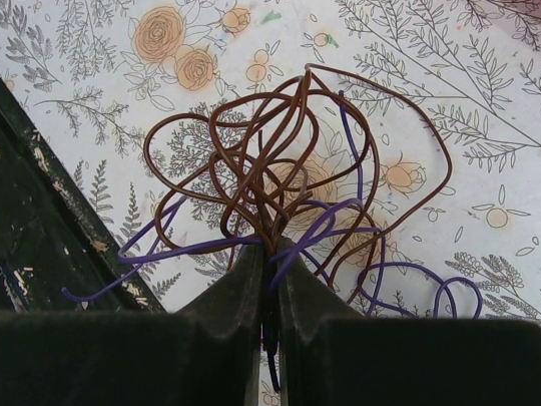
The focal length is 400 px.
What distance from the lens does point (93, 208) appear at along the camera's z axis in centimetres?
26.5

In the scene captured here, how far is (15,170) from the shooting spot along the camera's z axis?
301mm

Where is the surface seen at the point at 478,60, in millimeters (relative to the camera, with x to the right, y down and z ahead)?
(103, -71, 192)

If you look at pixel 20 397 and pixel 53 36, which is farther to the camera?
pixel 53 36

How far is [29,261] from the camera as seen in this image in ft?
0.94

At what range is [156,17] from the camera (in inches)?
10.31

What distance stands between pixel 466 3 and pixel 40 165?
0.980ft

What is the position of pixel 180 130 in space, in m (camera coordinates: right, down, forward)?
(-0.056, -0.045, 0.247)

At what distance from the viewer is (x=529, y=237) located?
7.00 inches

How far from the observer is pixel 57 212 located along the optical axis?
0.28m

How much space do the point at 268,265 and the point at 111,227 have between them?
17.2 centimetres

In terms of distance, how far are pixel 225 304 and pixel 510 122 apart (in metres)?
0.17

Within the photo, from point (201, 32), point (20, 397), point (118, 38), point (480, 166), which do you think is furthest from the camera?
point (118, 38)

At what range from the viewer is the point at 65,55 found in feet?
0.94

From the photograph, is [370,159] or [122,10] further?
[122,10]

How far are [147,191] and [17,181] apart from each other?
0.410ft

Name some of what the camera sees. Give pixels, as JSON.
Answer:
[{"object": "brown wires", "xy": [254, 151]}, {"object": "purple wire", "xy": [396, 264]}]

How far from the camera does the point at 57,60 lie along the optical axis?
0.29 metres
